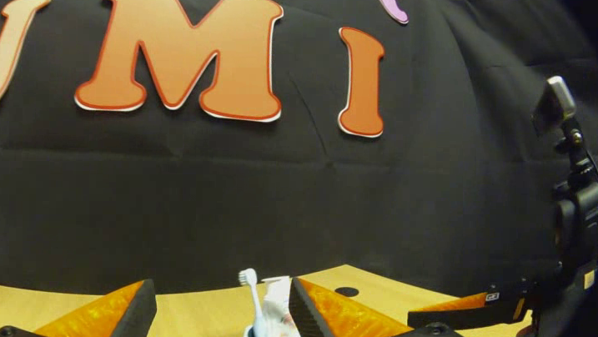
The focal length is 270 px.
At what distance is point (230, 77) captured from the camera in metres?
0.481

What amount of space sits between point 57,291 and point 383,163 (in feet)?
2.871

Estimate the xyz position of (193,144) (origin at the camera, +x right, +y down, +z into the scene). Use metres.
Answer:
(-0.187, -0.050, 0.447)

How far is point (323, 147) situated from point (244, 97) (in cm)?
22.6

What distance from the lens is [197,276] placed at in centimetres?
45.4

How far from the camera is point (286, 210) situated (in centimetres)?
56.4

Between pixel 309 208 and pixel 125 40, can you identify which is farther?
pixel 309 208

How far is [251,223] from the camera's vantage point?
20.32 inches

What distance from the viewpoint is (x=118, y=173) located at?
36.9cm

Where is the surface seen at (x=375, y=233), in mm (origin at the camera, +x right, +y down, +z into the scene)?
(237, 212, 752)

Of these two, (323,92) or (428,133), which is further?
(428,133)

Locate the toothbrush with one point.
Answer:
[251, 293]

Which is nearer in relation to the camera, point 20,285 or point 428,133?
point 20,285

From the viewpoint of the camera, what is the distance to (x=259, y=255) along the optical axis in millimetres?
531

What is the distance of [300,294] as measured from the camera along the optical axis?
0.125 meters

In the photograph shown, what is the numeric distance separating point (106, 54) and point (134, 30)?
80mm

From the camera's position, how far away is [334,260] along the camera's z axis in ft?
2.177

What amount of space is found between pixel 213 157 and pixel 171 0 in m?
0.398
